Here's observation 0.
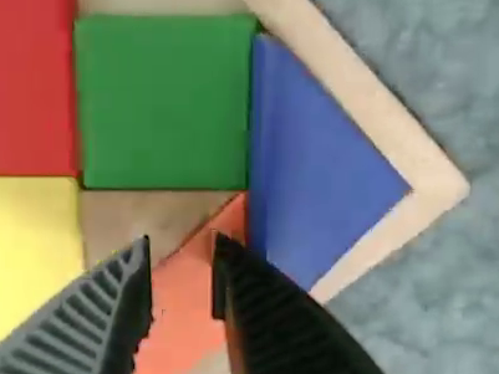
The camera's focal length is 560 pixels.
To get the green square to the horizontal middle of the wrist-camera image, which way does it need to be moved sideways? right
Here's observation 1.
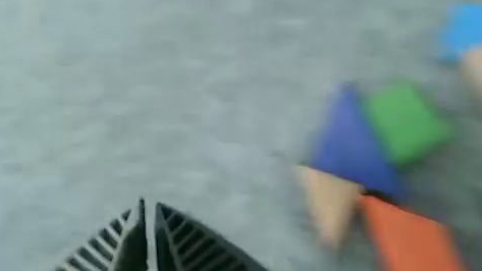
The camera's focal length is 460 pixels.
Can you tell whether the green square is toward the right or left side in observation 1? right
